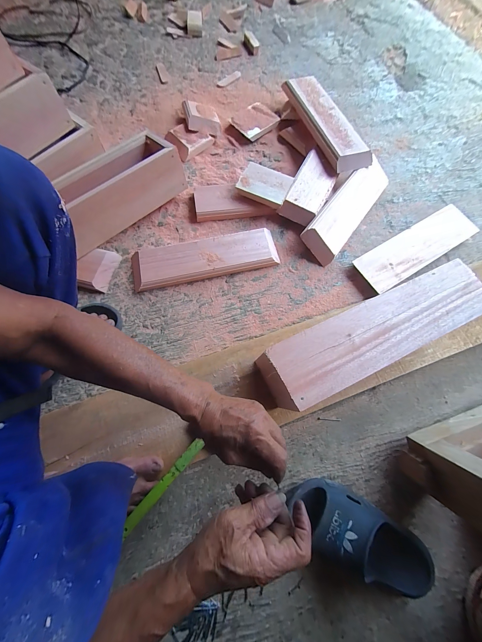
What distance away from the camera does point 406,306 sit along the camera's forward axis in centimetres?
43.3

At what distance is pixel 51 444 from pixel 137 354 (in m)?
0.34

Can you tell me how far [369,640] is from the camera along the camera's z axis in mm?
427

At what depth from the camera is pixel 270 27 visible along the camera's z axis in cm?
97.2

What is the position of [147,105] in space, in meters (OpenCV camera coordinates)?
(-0.339, -0.770, 0.791)

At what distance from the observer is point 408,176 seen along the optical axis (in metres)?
0.78

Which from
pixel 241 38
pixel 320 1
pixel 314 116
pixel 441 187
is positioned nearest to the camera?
pixel 314 116

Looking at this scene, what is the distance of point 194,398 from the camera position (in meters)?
0.30

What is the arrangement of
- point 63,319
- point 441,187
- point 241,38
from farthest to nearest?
point 241,38
point 441,187
point 63,319

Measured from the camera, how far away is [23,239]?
22.4 centimetres

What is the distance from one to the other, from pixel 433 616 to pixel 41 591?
0.68m

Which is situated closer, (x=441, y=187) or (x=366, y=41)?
(x=441, y=187)

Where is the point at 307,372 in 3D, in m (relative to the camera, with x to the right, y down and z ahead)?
(0.105, 0.084, 0.383)

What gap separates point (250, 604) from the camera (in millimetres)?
424

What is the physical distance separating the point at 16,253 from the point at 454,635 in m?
0.90

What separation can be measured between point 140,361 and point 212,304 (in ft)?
1.04

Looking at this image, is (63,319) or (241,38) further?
(241,38)

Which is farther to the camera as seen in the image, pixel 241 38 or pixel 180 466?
pixel 241 38

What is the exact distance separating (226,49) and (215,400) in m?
1.33

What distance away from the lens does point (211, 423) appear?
11.42 inches

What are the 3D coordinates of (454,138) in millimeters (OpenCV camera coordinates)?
(740, -640, 843)

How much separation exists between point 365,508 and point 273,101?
1.24 meters

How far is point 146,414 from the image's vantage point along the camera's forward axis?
18.45 inches
